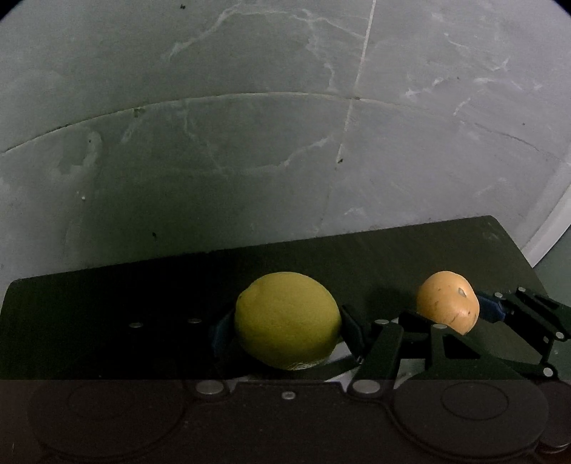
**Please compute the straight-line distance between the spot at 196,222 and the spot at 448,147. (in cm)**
30.5 cm

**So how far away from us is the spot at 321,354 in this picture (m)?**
0.115 m

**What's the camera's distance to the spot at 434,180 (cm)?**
31.1 cm

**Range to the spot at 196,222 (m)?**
0.255 m

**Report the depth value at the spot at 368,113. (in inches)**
8.6 in

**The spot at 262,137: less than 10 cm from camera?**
No

